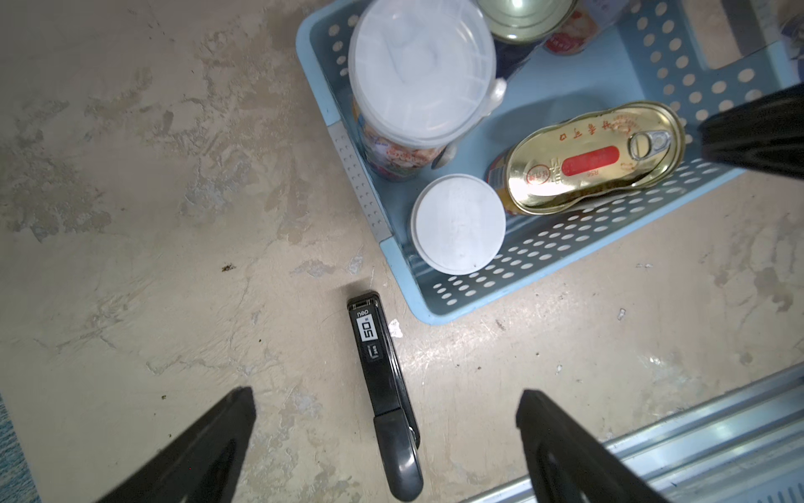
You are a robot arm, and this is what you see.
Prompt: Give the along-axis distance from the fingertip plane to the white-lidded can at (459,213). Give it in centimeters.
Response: It's 11.8 centimeters.

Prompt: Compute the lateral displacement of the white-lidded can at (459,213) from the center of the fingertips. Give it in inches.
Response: About 1.8 inches to the right.

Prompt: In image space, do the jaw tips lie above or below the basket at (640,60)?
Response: In the image, the jaw tips are below the basket at (640,60).

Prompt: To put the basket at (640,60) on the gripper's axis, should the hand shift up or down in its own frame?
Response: Shift up.

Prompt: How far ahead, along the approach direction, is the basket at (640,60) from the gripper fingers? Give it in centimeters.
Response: 23.9 centimeters forward.

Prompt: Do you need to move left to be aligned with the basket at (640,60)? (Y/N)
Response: N.

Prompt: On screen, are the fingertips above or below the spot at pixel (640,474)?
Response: In the shot, the fingertips are above the spot at pixel (640,474).

